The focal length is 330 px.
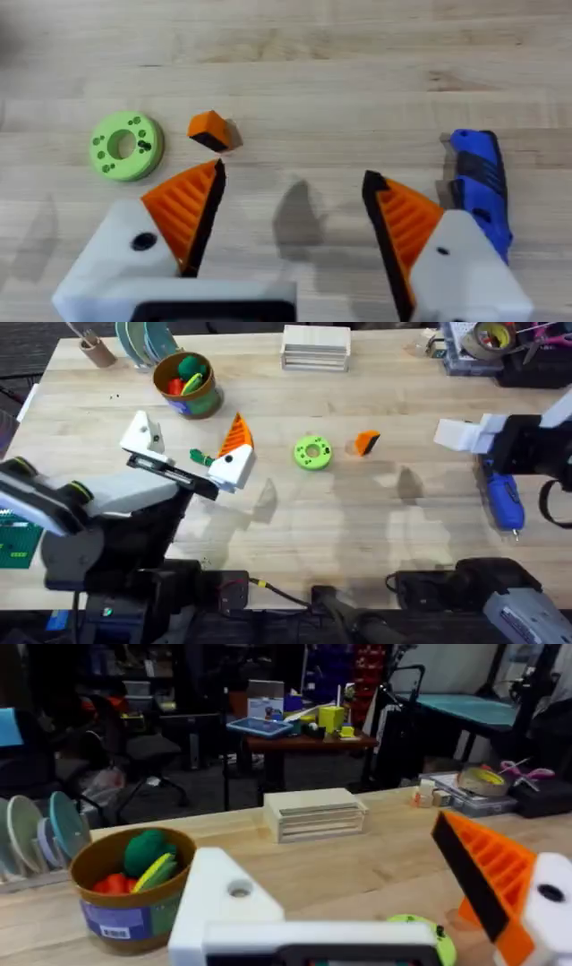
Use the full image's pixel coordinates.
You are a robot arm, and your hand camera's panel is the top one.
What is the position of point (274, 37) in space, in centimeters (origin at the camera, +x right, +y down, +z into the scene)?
(-2.0, -15.3, 42.2)

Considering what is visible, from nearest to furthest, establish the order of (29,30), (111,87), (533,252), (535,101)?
(533,252) → (535,101) → (111,87) → (29,30)

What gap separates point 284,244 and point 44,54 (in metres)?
0.428

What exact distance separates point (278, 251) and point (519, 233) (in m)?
0.260

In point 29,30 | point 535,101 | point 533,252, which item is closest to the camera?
point 533,252

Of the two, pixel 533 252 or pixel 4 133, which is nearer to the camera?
pixel 533 252

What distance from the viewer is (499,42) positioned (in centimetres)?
38.5

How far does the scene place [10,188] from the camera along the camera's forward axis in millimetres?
430

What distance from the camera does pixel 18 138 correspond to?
44.2 cm

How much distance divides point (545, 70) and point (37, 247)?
0.648 meters

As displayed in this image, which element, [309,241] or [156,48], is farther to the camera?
[156,48]

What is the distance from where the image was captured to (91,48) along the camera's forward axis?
45.3 centimetres

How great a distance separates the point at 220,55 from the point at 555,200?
1.385 feet

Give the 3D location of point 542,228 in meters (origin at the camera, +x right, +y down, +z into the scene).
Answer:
(0.267, 0.077, 0.345)

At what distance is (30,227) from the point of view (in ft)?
1.366

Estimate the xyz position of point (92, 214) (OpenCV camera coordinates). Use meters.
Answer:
(-0.247, 0.073, 0.409)

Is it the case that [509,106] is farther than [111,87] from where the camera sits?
No

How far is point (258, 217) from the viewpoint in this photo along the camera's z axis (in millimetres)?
383

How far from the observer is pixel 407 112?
384 mm

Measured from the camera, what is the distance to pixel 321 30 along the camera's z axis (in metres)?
0.415

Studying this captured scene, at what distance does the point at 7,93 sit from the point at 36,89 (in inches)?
1.74

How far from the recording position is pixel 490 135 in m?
0.335

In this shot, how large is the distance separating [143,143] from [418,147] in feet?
1.052
